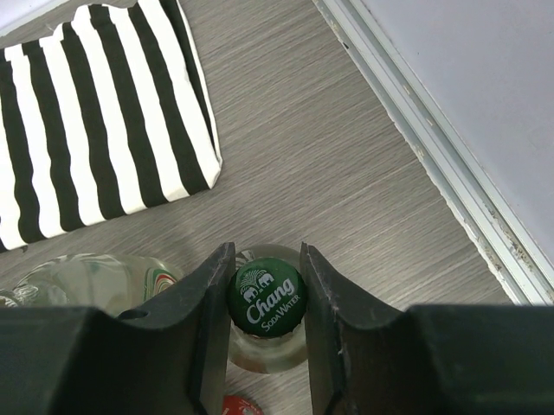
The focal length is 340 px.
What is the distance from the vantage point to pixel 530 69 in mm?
214

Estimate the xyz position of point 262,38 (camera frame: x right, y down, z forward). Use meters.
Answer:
(-0.009, -0.162, 0.316)

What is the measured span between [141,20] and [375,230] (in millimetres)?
286

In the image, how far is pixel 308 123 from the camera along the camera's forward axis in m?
0.297

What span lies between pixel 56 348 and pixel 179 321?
34 mm

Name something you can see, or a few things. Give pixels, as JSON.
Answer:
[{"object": "soda-water bottle", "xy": [267, 301]}]

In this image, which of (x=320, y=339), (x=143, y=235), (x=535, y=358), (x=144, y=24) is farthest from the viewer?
(x=144, y=24)

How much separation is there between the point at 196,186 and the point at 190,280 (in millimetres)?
193

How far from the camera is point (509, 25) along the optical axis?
0.211 meters

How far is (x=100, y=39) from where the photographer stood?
321 mm

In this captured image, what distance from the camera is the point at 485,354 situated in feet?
0.101

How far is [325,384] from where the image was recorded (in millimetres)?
81

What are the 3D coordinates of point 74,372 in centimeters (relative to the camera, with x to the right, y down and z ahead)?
(-2.2, 1.8, 3.7)

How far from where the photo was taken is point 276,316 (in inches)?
4.26

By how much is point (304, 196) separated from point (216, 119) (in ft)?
0.347

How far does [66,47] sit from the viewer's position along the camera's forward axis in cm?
32.4

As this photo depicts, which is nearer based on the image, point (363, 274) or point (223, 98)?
point (363, 274)

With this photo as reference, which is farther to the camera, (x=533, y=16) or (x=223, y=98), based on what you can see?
(x=223, y=98)
